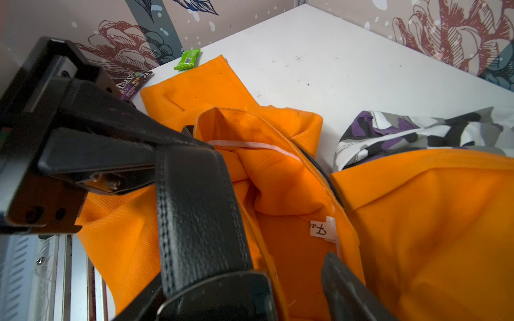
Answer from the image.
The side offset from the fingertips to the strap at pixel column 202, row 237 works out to 2.1 centimeters left.
